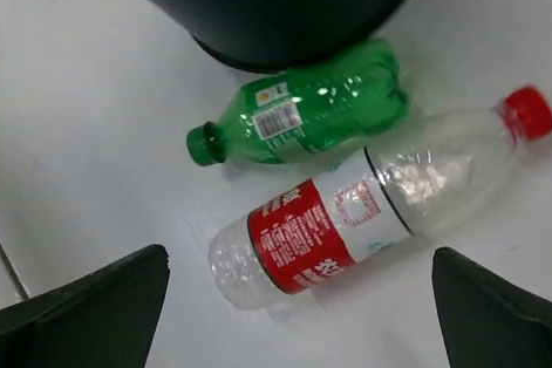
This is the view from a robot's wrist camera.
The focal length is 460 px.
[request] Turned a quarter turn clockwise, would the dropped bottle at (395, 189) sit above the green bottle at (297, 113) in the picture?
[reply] no
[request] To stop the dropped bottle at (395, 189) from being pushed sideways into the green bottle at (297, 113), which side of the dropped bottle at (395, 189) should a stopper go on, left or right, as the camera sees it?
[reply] left
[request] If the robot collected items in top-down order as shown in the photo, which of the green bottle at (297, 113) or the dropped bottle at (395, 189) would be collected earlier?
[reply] the green bottle
